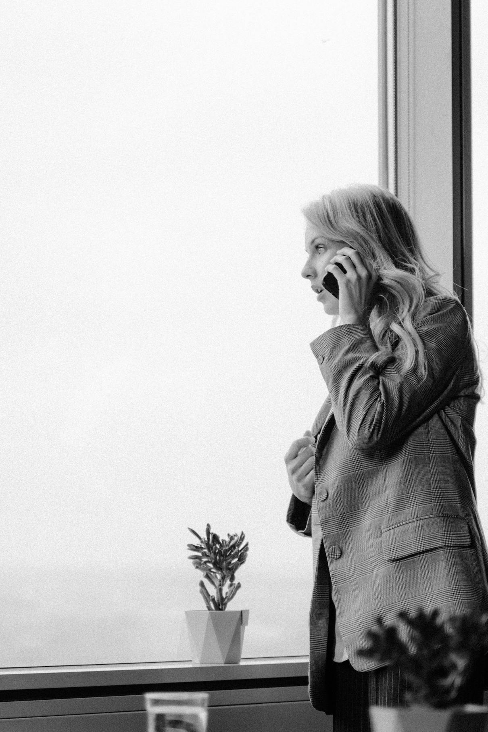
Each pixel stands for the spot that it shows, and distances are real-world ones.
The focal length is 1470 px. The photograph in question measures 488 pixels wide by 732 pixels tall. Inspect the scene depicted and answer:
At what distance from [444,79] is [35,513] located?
1.72 metres

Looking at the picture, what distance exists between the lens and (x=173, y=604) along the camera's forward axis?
375 centimetres

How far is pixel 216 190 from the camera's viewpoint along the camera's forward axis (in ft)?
12.8

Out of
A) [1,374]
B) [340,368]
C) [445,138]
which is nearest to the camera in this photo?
[340,368]

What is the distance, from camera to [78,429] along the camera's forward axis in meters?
3.63

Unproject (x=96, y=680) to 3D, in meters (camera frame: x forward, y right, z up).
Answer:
(3.44, -0.34, -0.73)

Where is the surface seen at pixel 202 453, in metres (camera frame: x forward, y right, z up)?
(3.82, -0.11, -0.22)

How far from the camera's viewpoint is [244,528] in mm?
3864

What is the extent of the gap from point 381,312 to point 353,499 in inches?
15.4

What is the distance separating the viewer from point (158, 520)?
374 cm

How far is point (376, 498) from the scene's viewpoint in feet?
9.30

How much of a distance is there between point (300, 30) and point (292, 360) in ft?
3.01

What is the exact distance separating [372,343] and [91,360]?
3.32ft

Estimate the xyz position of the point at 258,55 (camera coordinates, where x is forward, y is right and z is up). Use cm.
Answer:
(397, 4, 84)

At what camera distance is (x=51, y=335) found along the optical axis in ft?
11.8

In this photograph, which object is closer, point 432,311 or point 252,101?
point 432,311

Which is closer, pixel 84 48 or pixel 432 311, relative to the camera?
pixel 432 311

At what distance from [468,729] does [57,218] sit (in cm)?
236

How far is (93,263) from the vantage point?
3.68 meters

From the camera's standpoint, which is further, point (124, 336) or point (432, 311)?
point (124, 336)

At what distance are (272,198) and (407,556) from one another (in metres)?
1.46

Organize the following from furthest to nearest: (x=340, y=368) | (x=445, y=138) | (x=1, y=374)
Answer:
(x=445, y=138) > (x=1, y=374) > (x=340, y=368)

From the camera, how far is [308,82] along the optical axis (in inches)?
160
